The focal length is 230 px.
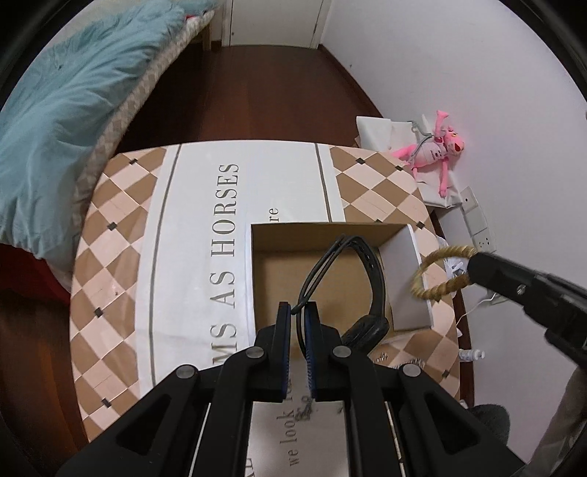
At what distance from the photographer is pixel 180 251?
0.244m

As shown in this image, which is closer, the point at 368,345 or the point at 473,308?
the point at 368,345

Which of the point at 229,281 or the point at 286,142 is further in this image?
the point at 286,142

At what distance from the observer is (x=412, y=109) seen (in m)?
0.814

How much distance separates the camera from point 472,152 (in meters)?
0.573

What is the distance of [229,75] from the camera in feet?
3.724

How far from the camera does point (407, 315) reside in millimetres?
231

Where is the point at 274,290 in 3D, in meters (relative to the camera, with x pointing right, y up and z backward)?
(-0.024, -0.046, -0.248)

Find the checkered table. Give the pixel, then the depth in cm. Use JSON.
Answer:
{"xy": [110, 235], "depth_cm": 23.0}

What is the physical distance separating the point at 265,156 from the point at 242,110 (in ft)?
3.013

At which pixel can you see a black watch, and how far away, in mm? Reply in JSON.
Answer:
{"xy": [378, 295], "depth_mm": 128}

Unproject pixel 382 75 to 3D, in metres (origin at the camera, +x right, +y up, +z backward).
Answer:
(0.499, 1.007, -0.938)

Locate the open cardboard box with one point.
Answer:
[327, 281]

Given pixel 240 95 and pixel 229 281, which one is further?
pixel 240 95

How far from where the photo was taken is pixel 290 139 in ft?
3.153

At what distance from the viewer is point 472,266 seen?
0.099 meters

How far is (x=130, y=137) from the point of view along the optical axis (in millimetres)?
820

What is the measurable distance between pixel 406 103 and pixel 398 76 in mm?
174

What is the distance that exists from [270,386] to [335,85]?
5.688 feet

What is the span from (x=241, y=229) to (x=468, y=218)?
2.704 feet
